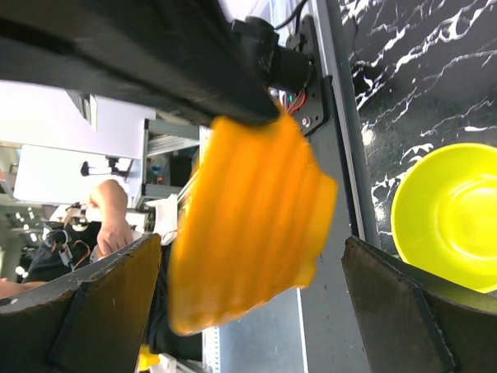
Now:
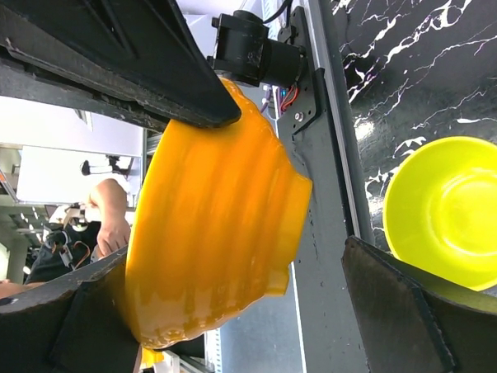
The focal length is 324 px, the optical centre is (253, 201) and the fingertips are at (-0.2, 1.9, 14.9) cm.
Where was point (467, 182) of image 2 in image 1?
[475, 188]
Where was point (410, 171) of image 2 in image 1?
[418, 176]
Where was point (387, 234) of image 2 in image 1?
[395, 238]
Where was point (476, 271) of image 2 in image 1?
[482, 274]
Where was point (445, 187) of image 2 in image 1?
[453, 192]
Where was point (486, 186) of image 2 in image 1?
[494, 193]
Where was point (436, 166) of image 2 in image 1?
[443, 172]
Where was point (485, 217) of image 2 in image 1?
[491, 222]
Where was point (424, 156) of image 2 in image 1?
[432, 162]
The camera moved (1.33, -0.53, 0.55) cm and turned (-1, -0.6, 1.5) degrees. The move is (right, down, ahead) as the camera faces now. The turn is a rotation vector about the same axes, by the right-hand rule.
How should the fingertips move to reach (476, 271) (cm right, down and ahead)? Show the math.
Same point in image 1: (482, 274)
Lens distortion: small
Without the rotation = (482, 274) rotated by (1, 0.6, -1.5) degrees = (488, 263)
Disparity in x = 488 − 476 = 12 px
Pixels from centre = 488 − 253 = 235 px
Depth = (focal length × move right − pixels from centre × move ahead) ÷ disparity = (324 × 1.33 − 235 × 0.55) ÷ 12 = (430.92 − 129.25) ÷ 12 = 301.67 ÷ 12 = 25.1 cm
Right of the camera ≈ 17.6 cm
Down from the camera ≈ 5.5 cm
Offset = (right, down, depth) − fingertips = (17.6, 5.5, 25.1) − (-0.2, 1.9, 14.9) = (17.8, 3.6, 10.2) cm
Between the fingers? no
